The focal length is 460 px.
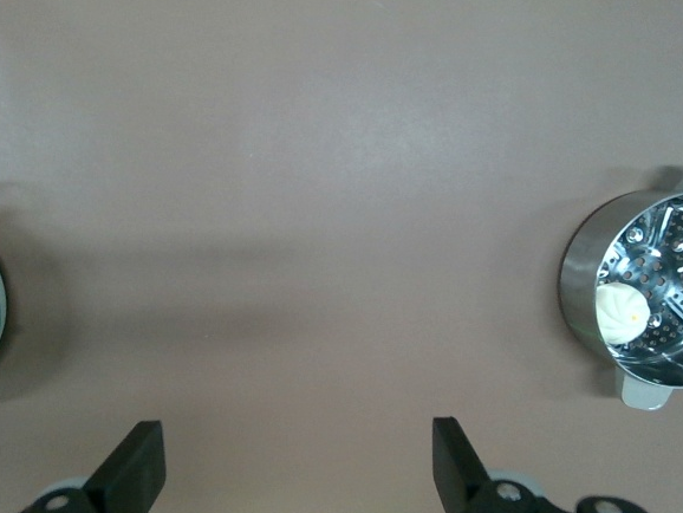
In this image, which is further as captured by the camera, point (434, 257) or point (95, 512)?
point (434, 257)

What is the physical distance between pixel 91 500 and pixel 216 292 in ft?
1.612

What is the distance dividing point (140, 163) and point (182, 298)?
0.177m

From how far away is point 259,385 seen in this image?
613 millimetres

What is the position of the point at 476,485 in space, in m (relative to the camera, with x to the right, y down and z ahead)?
(0.034, 0.057, 0.114)

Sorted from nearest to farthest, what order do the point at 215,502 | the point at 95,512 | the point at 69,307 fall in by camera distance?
the point at 95,512 → the point at 69,307 → the point at 215,502

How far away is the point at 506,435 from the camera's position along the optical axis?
0.642m

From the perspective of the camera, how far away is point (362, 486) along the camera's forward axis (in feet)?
2.114

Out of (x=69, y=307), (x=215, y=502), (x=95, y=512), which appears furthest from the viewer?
(x=215, y=502)

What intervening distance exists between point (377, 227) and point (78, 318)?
40.7cm

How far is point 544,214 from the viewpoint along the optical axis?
23.35 inches

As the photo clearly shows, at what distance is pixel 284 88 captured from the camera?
0.552m

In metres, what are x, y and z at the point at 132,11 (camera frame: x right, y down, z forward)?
(-0.246, -0.289, 0.529)

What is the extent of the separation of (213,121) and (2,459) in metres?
0.545

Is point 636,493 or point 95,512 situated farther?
point 636,493

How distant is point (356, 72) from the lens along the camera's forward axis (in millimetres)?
553

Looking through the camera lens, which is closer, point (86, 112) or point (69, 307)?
point (86, 112)

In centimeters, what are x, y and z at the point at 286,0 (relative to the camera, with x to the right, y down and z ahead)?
(-6.5, -30.2, 53.6)

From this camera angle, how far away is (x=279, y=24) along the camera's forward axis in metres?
0.540

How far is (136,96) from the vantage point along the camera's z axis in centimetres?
54.5

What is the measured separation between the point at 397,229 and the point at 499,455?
0.355 meters

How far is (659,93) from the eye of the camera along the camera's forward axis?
1.886 feet

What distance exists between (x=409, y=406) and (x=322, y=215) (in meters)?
0.286
